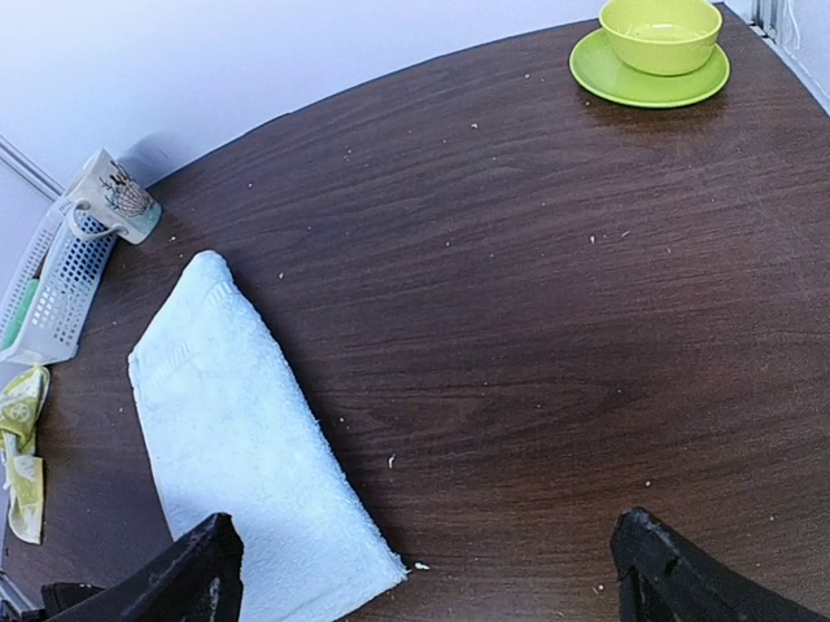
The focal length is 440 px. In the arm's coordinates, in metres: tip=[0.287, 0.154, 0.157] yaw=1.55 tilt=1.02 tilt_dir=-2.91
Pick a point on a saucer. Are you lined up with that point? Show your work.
Saucer: pixel (598, 70)
Spot straight below the gripper: (535, 543)
Gap right in the picture ≈ 0.125 m
Gap up in the picture ≈ 0.364 m
Picture right, in the arm's axes = (cos(yaw), sin(yaw)) = (cos(1.55), sin(1.55)) = (0.021, 1.000)
Picture up, in the arm's axes = (-sin(yaw), cos(yaw)) = (-1.000, 0.021)
Move = gap right × picture right + gap up × picture up = 0.125 × (0.021, 1.000) + 0.364 × (-1.000, 0.021) = (-0.361, 0.133) m
Goal = tip + move = (0.287, 0.154) + (-0.361, 0.133) = (-0.074, 0.287) m
Distance to move = √((-0.361)² + 0.133²) = 0.385 m
Lined up (within 0.02 m)? 0.385 ≥ 0.02, so no
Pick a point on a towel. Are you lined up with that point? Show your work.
Towel: pixel (237, 446)
Spot straight below the gripper: (535, 543)
Gap right in the picture ≈ -0.214 m
Gap up in the picture ≈ 0.072 m
Picture right, in the arm's axes = (cos(yaw), sin(yaw)) = (cos(1.55), sin(1.55)) = (0.021, 1.000)
Picture up, in the arm's axes = (-sin(yaw), cos(yaw)) = (-1.000, 0.021)
Move = gap right × picture right + gap up × picture up = -0.214 × (0.021, 1.000) + 0.072 × (-1.000, 0.021) = (-0.076, -0.212) m
Goal = tip + move = (0.287, 0.154) + (-0.076, -0.212) = (0.211, -0.058) m
Distance to move = √((-0.076)² + (-0.212)²) = 0.225 m
Lined up (within 0.02 m)? 0.225 ≥ 0.02, so no
